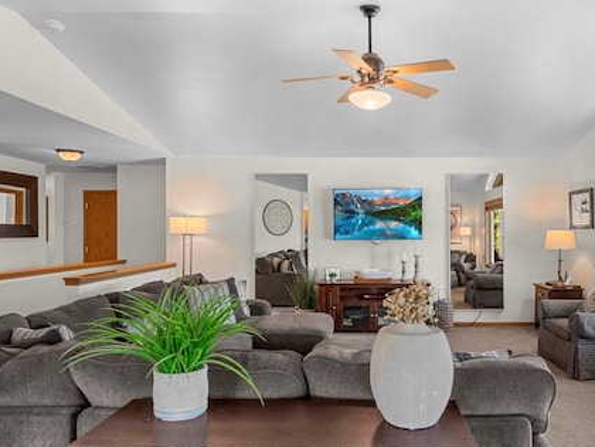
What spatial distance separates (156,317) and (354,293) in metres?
4.64

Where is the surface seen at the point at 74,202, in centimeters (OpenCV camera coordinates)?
(-355, -33, 835)

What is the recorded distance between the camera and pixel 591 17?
347cm

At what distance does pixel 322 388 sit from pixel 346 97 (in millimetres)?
2307

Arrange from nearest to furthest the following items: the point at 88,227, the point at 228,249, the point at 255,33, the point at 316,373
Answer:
1. the point at 316,373
2. the point at 255,33
3. the point at 228,249
4. the point at 88,227

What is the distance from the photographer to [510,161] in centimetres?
627

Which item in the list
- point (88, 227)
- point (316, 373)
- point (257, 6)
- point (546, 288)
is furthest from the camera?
point (88, 227)

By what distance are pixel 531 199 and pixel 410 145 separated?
6.15 ft

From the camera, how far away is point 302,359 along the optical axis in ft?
5.88

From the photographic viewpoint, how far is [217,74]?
186 inches

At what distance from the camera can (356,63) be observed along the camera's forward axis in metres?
3.01

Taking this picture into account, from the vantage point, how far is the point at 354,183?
6.58 metres

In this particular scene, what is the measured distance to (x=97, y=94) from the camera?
5.01m

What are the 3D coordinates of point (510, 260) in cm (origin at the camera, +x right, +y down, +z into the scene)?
(291, 50, 625)

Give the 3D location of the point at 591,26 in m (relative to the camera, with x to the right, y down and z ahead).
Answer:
(2.32, -1.56, 3.57)

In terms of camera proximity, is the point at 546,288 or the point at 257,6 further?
the point at 546,288

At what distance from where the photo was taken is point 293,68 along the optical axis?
177 inches

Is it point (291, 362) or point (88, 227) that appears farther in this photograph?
point (88, 227)

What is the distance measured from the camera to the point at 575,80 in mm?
4364

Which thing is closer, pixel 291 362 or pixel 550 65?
pixel 291 362

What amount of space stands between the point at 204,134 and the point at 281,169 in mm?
1138

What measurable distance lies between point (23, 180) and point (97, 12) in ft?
13.6

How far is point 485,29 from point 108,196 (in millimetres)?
6558
